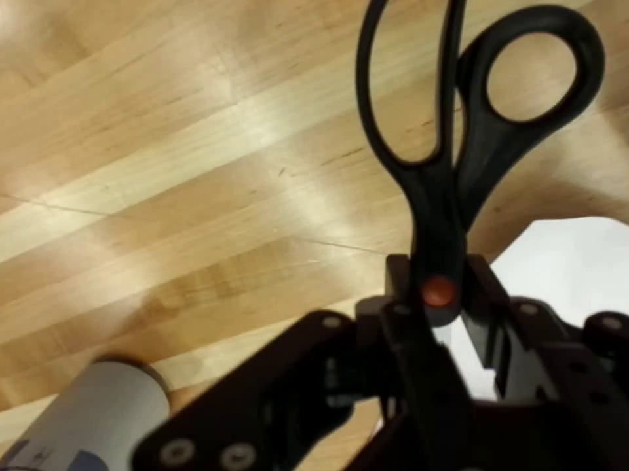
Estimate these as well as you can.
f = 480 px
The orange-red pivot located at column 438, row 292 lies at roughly 15 centimetres from the camera.
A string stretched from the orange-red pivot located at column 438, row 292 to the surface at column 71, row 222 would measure 26 centimetres.
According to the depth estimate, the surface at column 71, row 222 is 32 centimetres from the camera.
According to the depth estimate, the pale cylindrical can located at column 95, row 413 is 32 centimetres from the camera.
